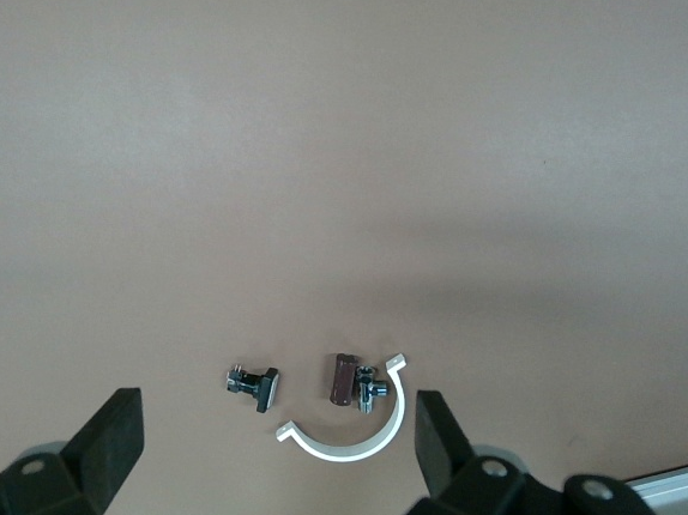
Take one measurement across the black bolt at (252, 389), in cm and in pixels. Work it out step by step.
Real span: about 6.4 cm
Edge pixels: (227, 387), (275, 391)
Apparent span = sqrt((275 - 227)^2 + (391 - 387)^2) = 48 px
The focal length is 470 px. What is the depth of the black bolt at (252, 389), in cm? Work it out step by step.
Depth = focal length * real span / apparent span = 470 * 6.4 / 48 = 62.7 cm
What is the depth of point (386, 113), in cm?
57.1
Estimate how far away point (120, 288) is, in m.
0.604
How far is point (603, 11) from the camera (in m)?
0.554
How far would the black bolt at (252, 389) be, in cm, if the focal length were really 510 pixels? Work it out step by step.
Depth = focal length * real span / apparent span = 510 * 6.4 / 48 = 68.0 cm
